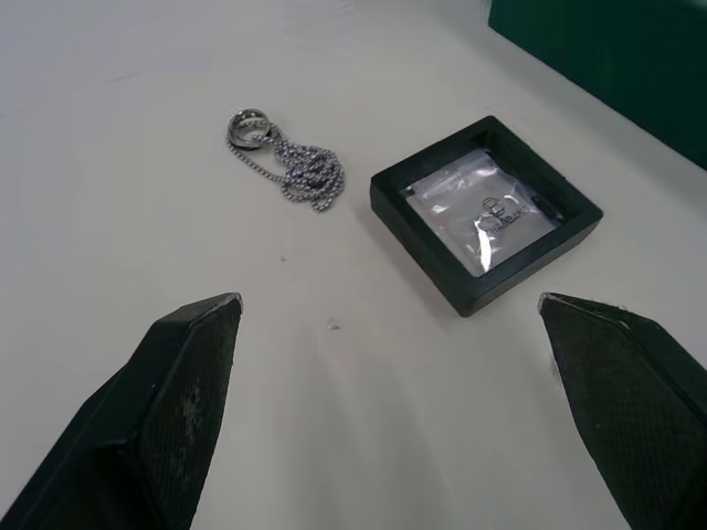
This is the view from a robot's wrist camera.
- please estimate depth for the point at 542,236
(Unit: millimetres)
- Close to 173 mm.
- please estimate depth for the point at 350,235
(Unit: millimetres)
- Close to 197 mm.
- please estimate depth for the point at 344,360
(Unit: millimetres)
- Close to 168 mm.
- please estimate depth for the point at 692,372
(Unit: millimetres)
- Close to 63 mm.
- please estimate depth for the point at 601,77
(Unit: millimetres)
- Close to 219 mm.
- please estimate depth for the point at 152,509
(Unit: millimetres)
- Close to 59 mm.
